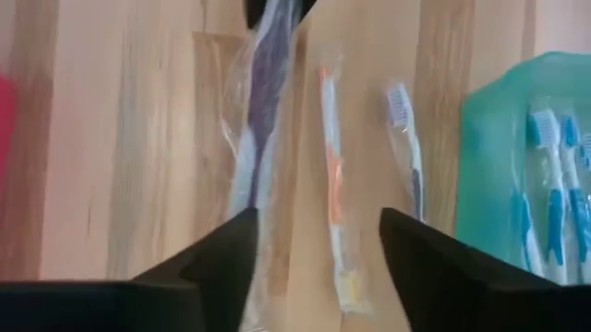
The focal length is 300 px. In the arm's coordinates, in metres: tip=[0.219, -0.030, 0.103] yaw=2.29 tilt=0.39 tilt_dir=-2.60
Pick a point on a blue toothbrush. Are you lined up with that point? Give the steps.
Blue toothbrush: pixel (571, 139)
Going straight down, the gripper lands at: (300, 200)
Error right in the image ≈ 0.226 m
Error up in the image ≈ 0.047 m
Image right, in the arm's axes = (cos(yaw), sin(yaw)) = (cos(2.29), sin(2.29)) = (-0.659, 0.752)
Image up, in the arm's axes = (-sin(yaw), cos(yaw)) = (-0.752, -0.659)
Move = error right · image right + error up · image up = 0.226 · (-0.659, 0.752) + 0.047 · (-0.752, -0.659) = (-0.184, 0.139) m
Target = tip + move = (0.219, -0.030) + (-0.184, 0.139) = (0.035, 0.109) m
Length of the move = √((-0.184)² + 0.139²) = 0.231 m
Lined up (within 0.02 m)? 0.231 ≥ 0.02, so no
